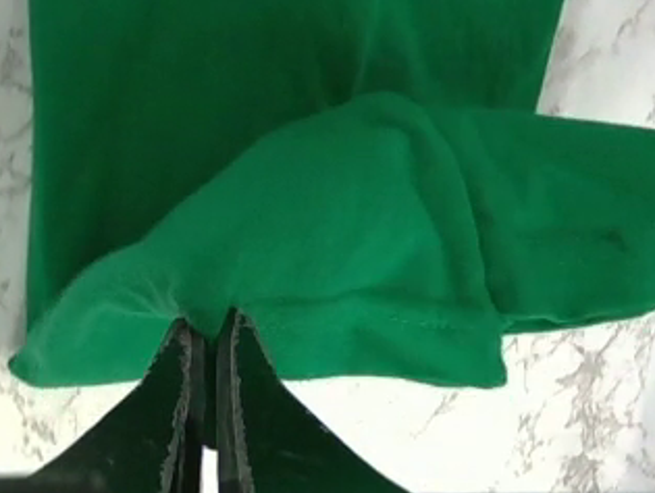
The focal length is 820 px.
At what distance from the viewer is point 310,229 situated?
6.77 inches

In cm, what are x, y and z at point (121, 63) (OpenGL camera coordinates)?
(-6.2, 5.5, -24.0)

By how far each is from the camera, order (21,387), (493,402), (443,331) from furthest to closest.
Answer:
(493,402) → (21,387) → (443,331)

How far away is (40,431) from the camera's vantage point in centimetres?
28.2

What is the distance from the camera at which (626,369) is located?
0.459 meters

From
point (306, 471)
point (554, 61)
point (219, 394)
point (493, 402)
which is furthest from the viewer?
point (493, 402)

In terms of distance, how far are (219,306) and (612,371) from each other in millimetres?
352

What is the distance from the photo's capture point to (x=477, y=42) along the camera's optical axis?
310 millimetres

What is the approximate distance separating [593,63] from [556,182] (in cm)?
16.3

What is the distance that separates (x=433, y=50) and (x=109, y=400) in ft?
0.569

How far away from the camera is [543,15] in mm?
321

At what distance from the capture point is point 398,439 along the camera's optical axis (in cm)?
38.5

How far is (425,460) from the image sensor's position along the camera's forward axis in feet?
1.314

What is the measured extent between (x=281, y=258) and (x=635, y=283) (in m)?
0.109

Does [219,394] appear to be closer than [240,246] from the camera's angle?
Yes

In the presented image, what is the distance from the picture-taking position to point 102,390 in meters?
0.289

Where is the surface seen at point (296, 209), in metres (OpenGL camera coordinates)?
(-0.007, 0.008, -0.173)

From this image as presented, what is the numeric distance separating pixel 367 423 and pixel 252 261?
0.731ft

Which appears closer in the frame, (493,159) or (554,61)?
(493,159)

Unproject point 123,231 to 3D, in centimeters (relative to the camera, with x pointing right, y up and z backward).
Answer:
(-6.6, 0.5, -25.8)

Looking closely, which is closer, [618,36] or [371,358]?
[371,358]

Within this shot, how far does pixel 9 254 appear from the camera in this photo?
25.1 cm
